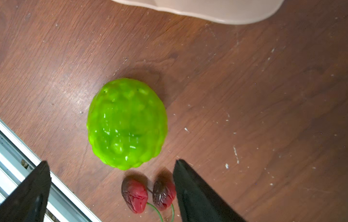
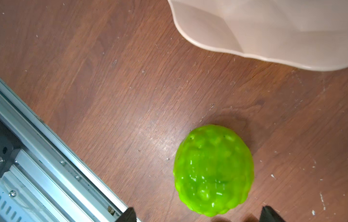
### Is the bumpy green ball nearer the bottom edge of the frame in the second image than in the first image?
yes

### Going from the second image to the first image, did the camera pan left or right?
right

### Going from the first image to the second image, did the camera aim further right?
no

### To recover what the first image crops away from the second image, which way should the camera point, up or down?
up

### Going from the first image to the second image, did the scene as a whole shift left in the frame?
no

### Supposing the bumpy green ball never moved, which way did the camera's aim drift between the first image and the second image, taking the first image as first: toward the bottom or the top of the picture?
the top

